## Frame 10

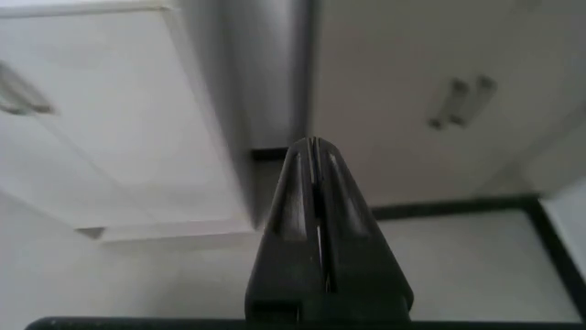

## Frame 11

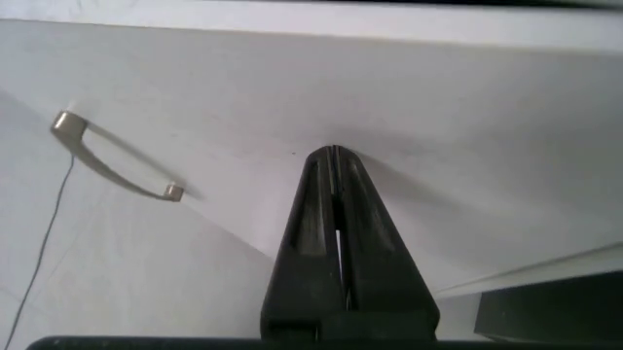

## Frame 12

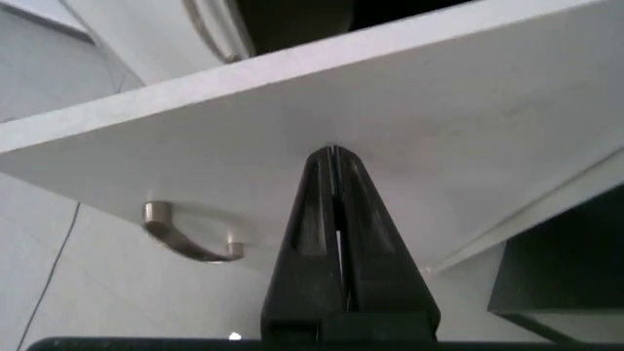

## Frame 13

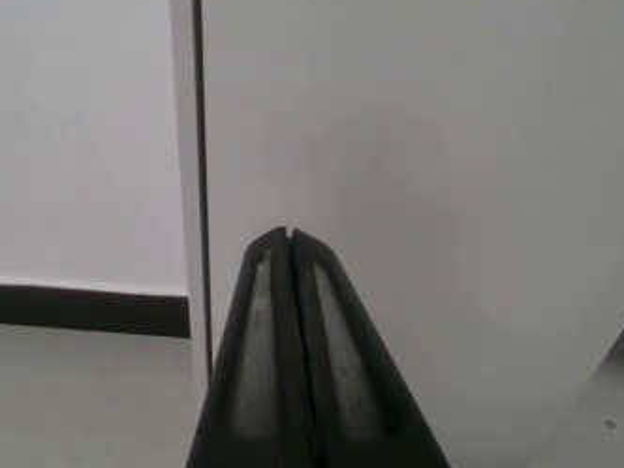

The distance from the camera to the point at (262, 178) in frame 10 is 113.3 centimeters.
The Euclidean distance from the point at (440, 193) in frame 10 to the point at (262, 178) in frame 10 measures 64.4 centimeters.
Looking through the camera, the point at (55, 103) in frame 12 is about 119.2 centimeters away.
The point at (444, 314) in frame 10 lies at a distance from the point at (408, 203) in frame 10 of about 38.6 centimeters.
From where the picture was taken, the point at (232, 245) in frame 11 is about 94.8 centimeters away.
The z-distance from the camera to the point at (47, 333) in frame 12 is 96.1 centimeters.
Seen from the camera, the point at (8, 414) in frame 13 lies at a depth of 59.9 centimeters.
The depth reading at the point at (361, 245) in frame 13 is 29.3 centimeters.
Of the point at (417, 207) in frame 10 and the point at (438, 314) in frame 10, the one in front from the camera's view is the point at (438, 314) in frame 10.
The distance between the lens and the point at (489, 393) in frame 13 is 37.2 centimeters.
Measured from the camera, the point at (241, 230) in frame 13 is 28.4 centimeters away.
